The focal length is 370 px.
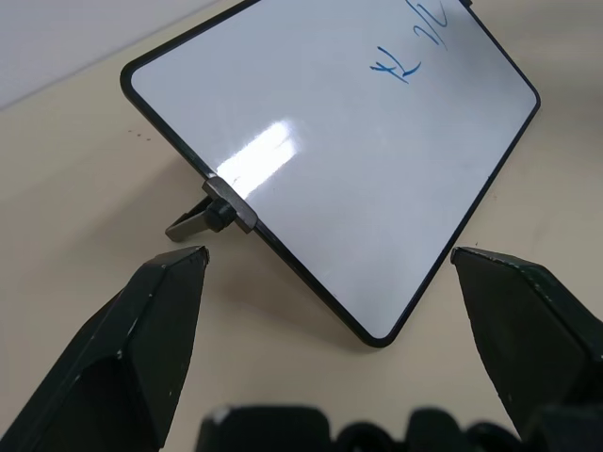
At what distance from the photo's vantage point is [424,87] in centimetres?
26.7

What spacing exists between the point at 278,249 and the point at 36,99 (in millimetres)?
401

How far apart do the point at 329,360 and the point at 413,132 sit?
15.7 centimetres

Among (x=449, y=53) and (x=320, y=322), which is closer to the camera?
(x=320, y=322)

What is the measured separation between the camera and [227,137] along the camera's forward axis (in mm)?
190

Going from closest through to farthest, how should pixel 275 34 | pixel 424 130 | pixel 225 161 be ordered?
pixel 225 161
pixel 275 34
pixel 424 130

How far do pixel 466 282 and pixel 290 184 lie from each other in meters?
0.120

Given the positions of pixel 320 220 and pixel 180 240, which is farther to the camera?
pixel 180 240

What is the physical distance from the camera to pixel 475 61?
0.997 ft

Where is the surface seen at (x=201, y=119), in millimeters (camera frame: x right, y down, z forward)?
(-50, -54, 186)

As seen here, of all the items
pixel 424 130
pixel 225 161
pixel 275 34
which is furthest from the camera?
pixel 424 130

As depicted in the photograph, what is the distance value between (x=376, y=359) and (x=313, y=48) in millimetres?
188

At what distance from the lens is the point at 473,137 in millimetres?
276

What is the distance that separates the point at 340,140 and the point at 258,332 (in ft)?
0.403

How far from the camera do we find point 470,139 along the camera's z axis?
0.274 m

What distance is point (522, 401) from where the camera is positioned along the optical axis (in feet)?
0.237

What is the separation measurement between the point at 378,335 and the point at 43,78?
45.4 centimetres

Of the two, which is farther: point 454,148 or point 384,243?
point 454,148

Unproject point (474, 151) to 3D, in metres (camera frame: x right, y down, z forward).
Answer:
(0.128, -0.057, 0.273)

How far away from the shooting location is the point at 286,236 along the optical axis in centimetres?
19.1

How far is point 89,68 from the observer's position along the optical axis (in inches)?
17.40

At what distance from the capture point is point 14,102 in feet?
1.331

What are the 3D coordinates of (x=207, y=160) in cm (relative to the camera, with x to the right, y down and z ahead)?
(-4.6, -3.3, 18.2)
